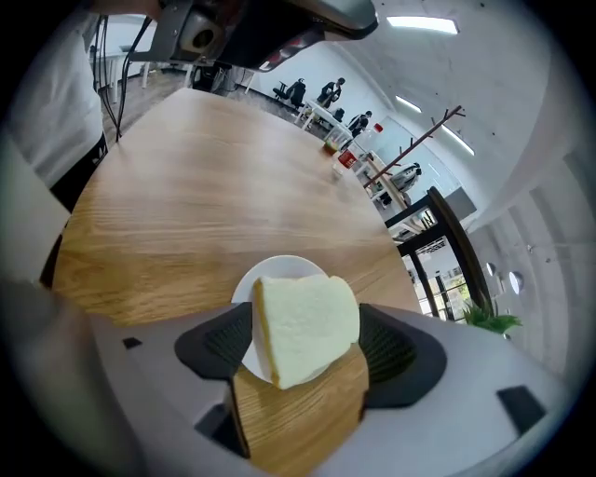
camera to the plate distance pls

17.9 cm.

